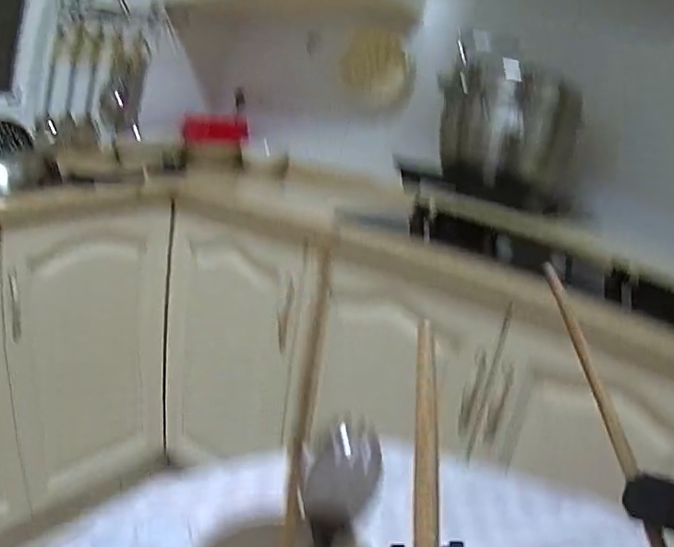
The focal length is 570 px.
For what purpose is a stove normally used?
Cooking or heating food
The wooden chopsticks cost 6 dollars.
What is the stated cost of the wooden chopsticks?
The stated cost of the wooden chopsticks is 6 dollars.
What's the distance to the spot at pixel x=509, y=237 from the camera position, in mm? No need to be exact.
Seen from the camera, the spot at pixel x=509, y=237 lies at a depth of 961 mm.
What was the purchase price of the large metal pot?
The purchase price of the pot cannot be determined from the photo.
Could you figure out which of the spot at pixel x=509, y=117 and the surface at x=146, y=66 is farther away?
Between the spot at pixel x=509, y=117 and the surface at x=146, y=66, the one lying at greater depth is the surface at x=146, y=66.
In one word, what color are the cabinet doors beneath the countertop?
Cream
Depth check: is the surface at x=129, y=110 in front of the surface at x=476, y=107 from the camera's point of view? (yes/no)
No
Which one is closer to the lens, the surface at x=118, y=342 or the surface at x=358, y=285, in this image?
Of the surface at x=118, y=342 and the surface at x=358, y=285, the shallower in depth is the surface at x=358, y=285.
